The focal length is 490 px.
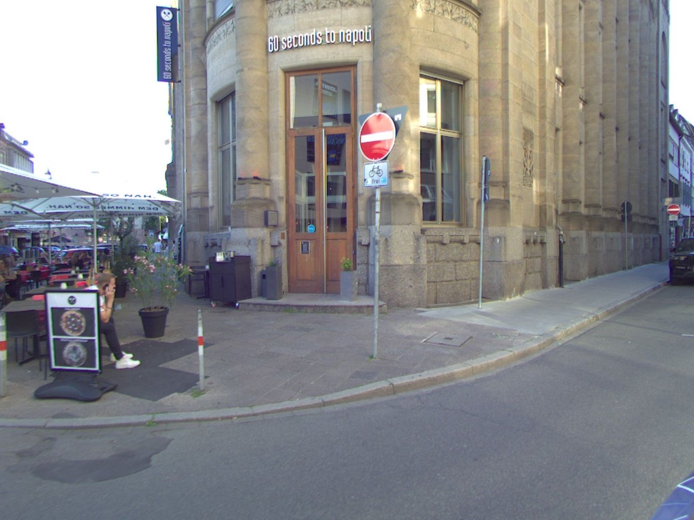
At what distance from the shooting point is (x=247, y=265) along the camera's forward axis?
10.7 m

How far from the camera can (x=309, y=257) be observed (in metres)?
11.3

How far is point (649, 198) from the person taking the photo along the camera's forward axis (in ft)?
105

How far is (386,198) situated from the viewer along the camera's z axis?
10501mm

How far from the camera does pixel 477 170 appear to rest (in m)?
12.5

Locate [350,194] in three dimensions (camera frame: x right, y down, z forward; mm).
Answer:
(52, -1454, 11138)

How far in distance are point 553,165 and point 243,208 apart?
9806 millimetres

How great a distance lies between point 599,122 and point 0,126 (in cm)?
7393

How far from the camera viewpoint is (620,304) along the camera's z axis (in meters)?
12.1

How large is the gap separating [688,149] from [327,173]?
53693 millimetres

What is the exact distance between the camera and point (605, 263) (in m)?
20.9

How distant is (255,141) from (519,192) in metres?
6.98

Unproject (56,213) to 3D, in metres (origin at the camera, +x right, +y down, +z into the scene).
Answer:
(-8.84, -1.36, 14.01)

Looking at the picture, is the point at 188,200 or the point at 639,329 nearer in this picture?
the point at 639,329

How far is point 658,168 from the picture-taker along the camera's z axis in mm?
34417

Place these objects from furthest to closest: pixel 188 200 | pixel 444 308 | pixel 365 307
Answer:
1. pixel 188 200
2. pixel 444 308
3. pixel 365 307

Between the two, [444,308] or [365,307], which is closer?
[365,307]

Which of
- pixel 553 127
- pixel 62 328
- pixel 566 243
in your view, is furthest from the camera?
pixel 566 243

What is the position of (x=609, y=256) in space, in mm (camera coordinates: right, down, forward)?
(10808, -157, 21266)

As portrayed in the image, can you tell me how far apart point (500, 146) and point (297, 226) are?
5.55m

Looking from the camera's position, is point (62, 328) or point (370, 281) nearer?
point (62, 328)

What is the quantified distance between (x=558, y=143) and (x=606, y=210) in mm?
9970

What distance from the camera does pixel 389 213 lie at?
10486 millimetres
